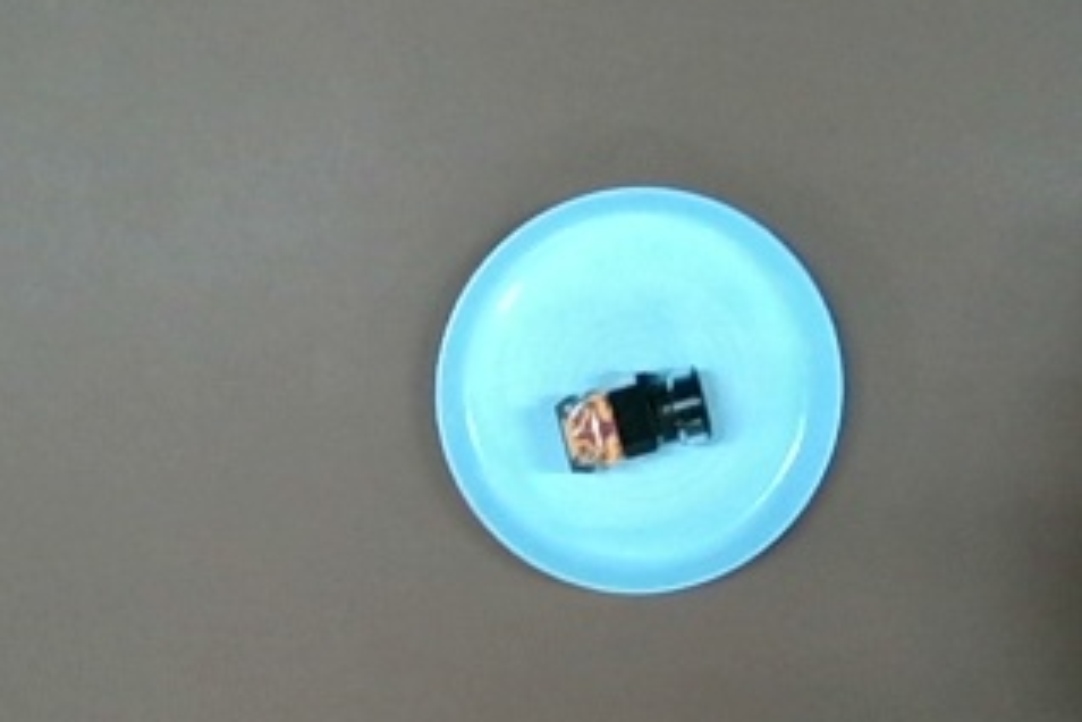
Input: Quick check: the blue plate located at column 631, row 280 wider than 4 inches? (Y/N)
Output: Y
